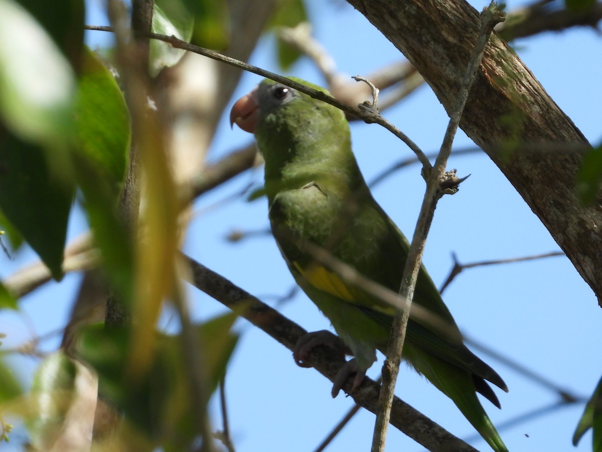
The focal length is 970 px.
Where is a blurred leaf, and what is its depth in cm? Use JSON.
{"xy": [103, 166], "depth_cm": 40.2}
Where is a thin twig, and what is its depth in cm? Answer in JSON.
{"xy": [292, 83], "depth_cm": 46.9}
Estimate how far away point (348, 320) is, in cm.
69.3
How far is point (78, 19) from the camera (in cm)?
35.6
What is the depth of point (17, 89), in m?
0.323
